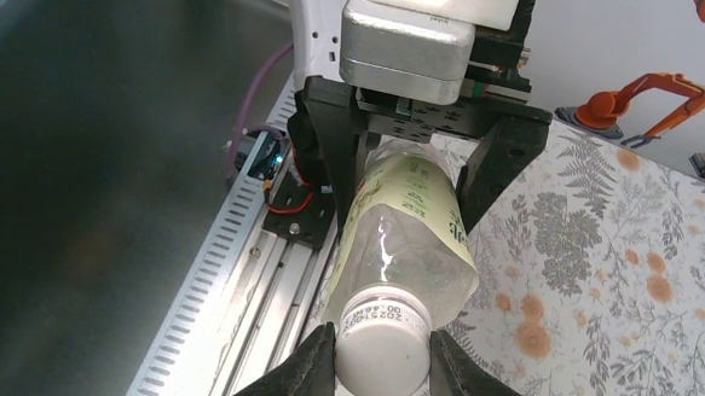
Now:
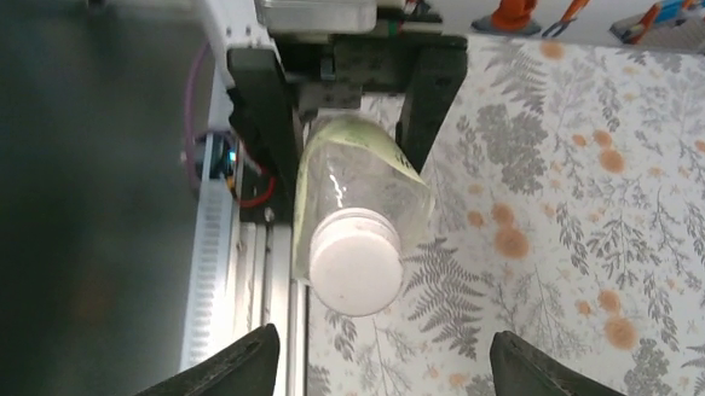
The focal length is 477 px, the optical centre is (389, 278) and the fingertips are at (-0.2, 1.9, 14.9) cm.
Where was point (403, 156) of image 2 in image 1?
[458, 220]
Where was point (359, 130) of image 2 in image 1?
[420, 186]
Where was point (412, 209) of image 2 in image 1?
[453, 290]
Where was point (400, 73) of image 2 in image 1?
[477, 127]
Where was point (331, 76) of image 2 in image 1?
[406, 113]
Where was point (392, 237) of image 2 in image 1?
[426, 333]
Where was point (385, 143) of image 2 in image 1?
[442, 204]
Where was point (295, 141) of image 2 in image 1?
[355, 172]
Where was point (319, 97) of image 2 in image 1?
[390, 127]
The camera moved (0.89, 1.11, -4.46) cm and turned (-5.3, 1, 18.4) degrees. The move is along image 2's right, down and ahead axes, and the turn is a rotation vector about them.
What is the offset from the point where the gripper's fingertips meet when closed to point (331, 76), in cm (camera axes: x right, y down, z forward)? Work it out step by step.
In image 1: (406, 113)
Lens distortion: small
Corrected for the turn = (406, 113) rotated by (5.3, -1, -18.4) degrees = (336, 67)
Disparity in y = 67 - 76 = -9 px, too small to triangulate
Depth ≈ 25.0 cm
Right of the camera = (x - centre x) × depth / focal length = (331 - 389) × 25.0 / 477 = -3.0 cm
Down from the camera = (y - centre y) × depth / focal length = (76 - 278) × 25.0 / 477 = -10.6 cm
Offset = (right, down, depth) - fingertips = (-3.0, -10.6, 25.0) - (-0.2, 1.9, 14.9) = (-2.8, -12.5, 10.1) cm
Would the fingertips close on that exact spot? no
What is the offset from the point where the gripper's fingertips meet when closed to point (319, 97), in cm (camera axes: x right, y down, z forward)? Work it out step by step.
In image 1: (390, 127)
Lens distortion: small, but the parallax is too slight for a reliable depth
Depth ≈ 26.8 cm
Right of the camera = (x - centre x) × depth / focal length = (319 - 389) × 26.8 / 477 = -3.9 cm
Down from the camera = (y - centre y) × depth / focal length = (97 - 278) × 26.8 / 477 = -10.2 cm
Offset = (right, down, depth) - fingertips = (-3.9, -10.2, 26.8) - (-0.2, 1.9, 14.9) = (-3.7, -12.1, 11.9) cm
Would the fingertips close on that exact spot? no
